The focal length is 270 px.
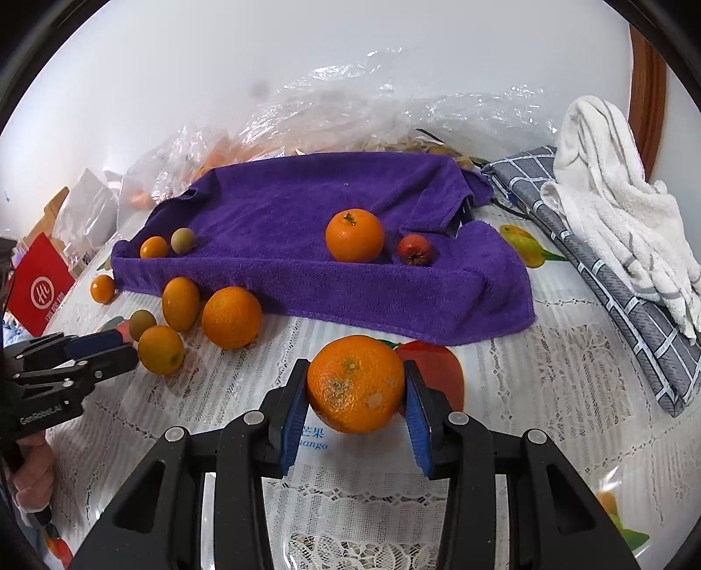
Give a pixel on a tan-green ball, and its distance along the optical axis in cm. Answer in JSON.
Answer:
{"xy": [183, 240], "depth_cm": 22.3}

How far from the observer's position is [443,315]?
5.57 inches

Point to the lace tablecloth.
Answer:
(548, 395)

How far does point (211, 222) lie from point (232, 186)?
0.262 ft

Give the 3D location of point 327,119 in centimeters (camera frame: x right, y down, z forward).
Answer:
(-3.9, -24.6, 31.2)

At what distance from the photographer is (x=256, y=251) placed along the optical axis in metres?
0.219

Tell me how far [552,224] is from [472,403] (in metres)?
0.178

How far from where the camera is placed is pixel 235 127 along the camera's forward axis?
37.1 cm

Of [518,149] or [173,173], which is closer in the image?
[518,149]

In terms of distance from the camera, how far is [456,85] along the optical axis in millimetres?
278

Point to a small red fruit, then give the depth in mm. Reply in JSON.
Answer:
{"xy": [415, 249], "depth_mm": 177}

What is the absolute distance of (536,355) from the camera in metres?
0.134

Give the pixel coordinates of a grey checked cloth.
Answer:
(614, 285)

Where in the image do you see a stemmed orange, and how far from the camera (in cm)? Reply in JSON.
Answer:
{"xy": [355, 236], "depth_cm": 17.4}

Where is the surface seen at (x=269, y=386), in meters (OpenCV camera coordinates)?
(-0.048, 0.049, 0.140)

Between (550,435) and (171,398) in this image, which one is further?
(171,398)

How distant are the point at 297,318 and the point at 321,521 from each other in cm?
12.1

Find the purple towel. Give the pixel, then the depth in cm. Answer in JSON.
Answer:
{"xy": [307, 246], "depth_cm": 21.7}

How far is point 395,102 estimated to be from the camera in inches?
10.89

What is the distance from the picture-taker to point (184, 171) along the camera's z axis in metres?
0.318

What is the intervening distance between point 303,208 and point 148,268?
16.3 centimetres

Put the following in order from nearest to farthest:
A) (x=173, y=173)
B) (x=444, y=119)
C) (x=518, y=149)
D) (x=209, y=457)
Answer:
1. (x=209, y=457)
2. (x=444, y=119)
3. (x=518, y=149)
4. (x=173, y=173)

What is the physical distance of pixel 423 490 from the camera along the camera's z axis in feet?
0.318
